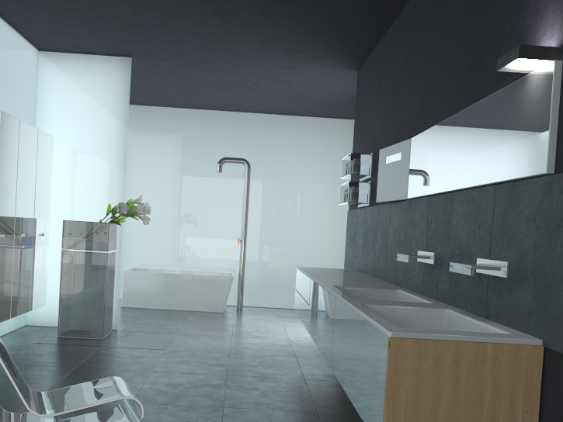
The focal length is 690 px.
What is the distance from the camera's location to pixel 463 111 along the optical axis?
4.64m

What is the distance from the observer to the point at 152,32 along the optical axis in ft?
27.4

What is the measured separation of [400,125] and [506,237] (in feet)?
10.3

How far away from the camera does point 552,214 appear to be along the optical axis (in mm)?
3219

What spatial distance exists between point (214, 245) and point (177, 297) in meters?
1.61

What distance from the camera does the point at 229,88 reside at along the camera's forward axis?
1131 cm

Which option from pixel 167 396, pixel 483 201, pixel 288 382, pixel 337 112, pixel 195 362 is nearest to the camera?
pixel 483 201

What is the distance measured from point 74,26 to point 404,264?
4947mm

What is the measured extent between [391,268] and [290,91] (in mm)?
5475

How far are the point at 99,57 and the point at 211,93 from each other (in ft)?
8.73

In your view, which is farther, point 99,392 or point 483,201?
point 99,392

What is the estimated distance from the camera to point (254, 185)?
529 inches

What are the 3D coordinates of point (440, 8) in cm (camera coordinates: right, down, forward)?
(125, -159, 556)

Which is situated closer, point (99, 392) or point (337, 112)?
point (99, 392)

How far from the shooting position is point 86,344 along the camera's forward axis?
8226 mm

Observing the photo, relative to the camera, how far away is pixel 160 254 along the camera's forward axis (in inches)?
524

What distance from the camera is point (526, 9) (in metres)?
3.80

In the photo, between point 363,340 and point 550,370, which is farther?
point 363,340

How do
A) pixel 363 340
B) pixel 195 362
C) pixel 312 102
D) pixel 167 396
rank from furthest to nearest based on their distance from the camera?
pixel 312 102 > pixel 195 362 > pixel 167 396 > pixel 363 340

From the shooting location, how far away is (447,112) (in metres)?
5.14

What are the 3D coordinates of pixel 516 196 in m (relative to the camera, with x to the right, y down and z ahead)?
(1.24, -0.07, 3.66)

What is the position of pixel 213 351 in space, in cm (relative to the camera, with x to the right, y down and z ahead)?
(-83, 172, 828)

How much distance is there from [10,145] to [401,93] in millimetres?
4116
